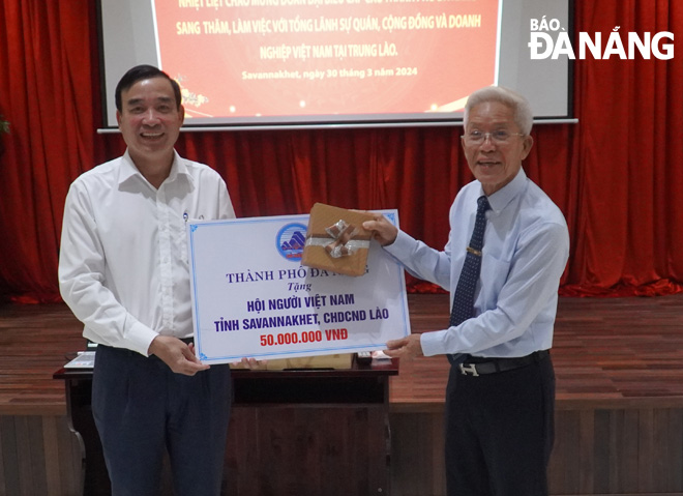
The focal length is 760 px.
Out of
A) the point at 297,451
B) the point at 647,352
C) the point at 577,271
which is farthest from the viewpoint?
the point at 577,271

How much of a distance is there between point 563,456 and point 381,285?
131 cm

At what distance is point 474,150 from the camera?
1.78m

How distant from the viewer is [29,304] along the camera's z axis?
5051mm

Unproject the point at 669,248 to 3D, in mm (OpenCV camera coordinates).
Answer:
(2151, 0, 5012)

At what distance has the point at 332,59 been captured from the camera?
15.8 feet

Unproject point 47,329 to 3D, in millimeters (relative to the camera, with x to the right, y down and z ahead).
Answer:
(-1667, 463, 4320)

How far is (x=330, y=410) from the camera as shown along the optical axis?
107 inches

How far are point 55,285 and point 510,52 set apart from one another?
133 inches

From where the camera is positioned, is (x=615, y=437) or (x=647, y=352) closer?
(x=615, y=437)

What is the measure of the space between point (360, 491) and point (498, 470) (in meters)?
1.02

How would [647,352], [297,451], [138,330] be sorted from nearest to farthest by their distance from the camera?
[138,330] < [297,451] < [647,352]

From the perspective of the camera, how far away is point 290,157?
507 cm

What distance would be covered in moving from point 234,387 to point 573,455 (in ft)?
4.18

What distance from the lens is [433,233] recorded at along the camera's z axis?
5.11 meters

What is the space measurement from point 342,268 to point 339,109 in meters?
3.13

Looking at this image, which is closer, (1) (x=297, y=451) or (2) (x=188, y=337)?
(2) (x=188, y=337)

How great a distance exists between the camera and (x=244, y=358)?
1.87 metres

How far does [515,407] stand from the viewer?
1.82 meters

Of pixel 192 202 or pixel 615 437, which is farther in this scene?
pixel 615 437

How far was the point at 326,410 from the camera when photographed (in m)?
2.72

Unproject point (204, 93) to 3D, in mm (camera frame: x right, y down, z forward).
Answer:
(-882, -992, 4910)

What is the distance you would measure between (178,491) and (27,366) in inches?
77.9
